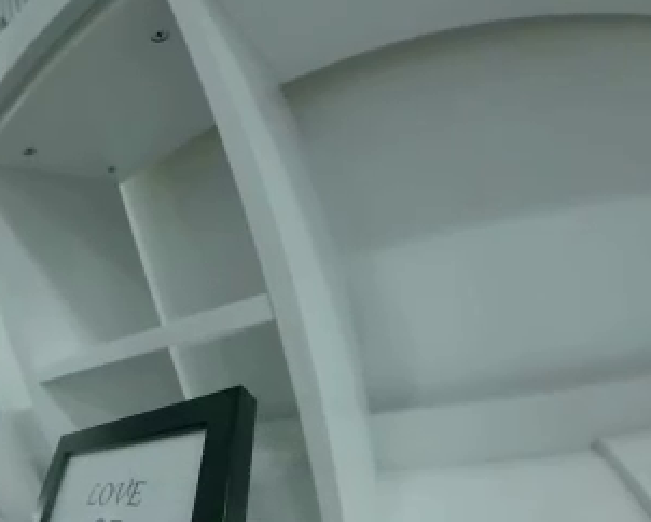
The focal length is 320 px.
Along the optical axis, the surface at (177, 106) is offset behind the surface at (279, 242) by fifteen centimetres.
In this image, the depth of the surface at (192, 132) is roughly forty centimetres.
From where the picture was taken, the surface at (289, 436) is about forty-two centimetres away.
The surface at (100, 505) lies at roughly nine centimetres from the camera.
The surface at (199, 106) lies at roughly thirty-six centimetres from the camera.
